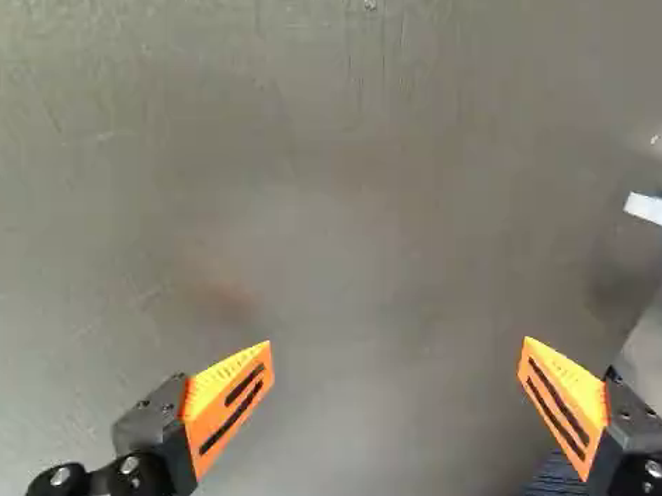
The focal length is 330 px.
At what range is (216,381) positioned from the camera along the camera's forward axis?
14.7 centimetres

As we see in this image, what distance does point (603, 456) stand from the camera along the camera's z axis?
3.77 inches

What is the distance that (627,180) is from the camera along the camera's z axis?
20.9cm

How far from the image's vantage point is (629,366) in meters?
1.04

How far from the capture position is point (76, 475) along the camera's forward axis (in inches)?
4.44

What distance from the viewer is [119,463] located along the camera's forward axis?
0.354ft

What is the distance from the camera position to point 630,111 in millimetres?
178

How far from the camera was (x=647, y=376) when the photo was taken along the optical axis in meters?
0.96

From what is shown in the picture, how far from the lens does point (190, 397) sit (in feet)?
0.46
